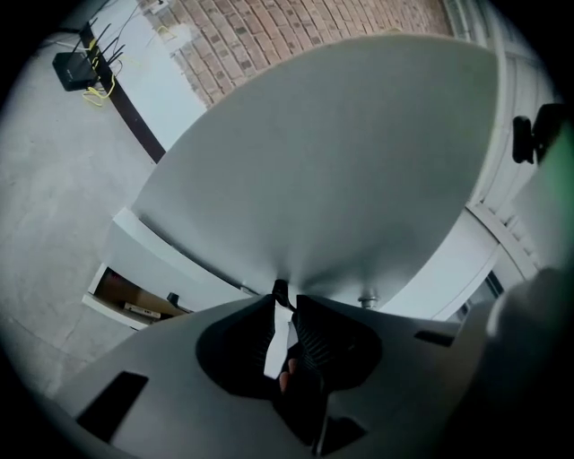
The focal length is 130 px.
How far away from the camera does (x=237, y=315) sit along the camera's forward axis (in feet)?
0.206

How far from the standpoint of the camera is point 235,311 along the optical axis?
6.5 cm

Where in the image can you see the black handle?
[281, 289]
